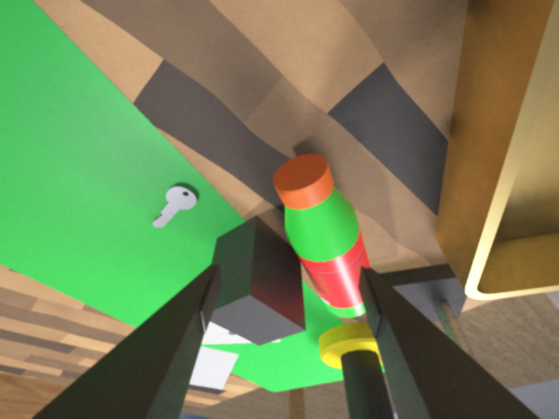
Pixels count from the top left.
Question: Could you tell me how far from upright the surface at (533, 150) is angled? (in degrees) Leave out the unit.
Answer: 90

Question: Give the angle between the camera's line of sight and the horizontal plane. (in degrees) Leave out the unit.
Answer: 48

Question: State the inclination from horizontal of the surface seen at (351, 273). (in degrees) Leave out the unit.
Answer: 26

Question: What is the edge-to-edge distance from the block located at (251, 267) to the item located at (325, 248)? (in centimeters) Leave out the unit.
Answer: 0.6

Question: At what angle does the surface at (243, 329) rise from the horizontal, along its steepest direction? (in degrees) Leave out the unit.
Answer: 0

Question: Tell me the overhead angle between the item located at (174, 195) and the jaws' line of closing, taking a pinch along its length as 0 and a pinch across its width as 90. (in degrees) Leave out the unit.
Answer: 45

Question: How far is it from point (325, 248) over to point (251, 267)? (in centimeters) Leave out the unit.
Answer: 4.4

